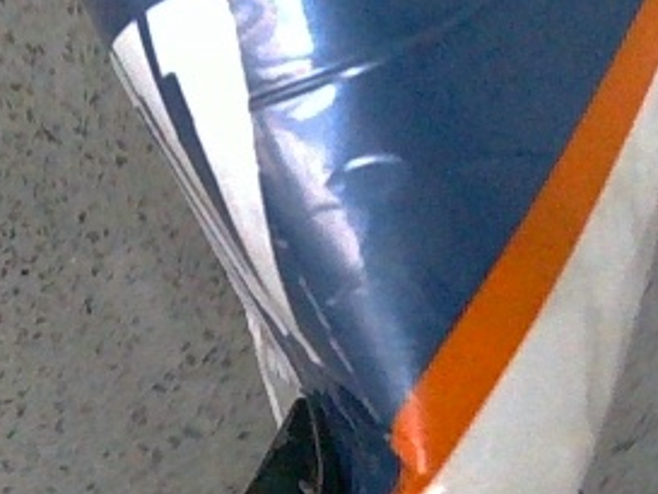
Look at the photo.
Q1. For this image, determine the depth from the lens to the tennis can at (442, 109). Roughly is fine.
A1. 8 centimeters

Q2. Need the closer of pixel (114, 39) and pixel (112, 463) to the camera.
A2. Pixel (114, 39)

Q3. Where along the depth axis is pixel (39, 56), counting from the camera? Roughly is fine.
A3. 22 centimeters

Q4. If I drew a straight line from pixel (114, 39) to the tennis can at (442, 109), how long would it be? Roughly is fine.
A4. 4 centimeters

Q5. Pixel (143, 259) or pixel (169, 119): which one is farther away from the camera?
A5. Pixel (143, 259)

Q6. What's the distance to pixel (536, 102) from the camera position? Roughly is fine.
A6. 8 centimeters

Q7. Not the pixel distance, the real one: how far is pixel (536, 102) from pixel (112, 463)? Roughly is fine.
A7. 16 centimeters

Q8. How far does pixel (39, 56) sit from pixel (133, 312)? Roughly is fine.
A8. 6 centimeters

